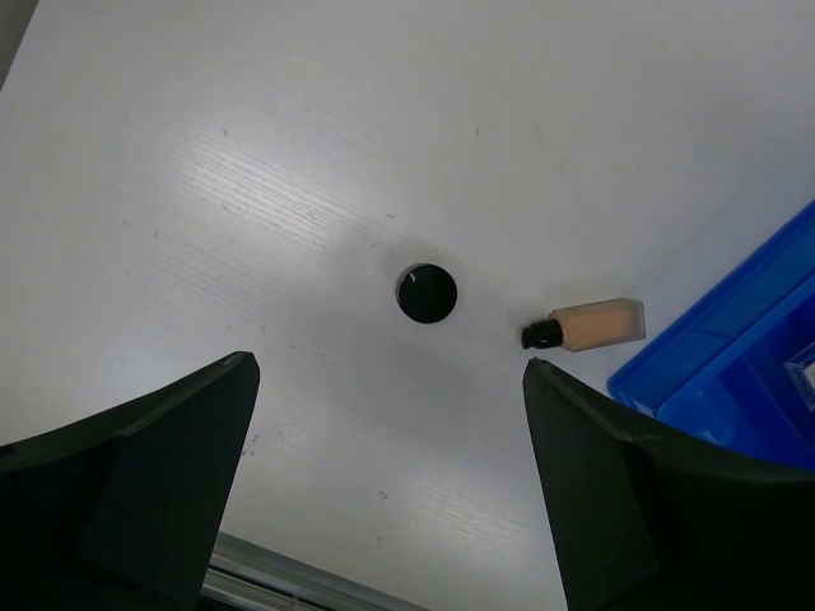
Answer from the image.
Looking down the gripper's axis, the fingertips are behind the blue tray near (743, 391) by 14.4 centimetres.
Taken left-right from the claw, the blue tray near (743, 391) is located 30.2 centimetres right.
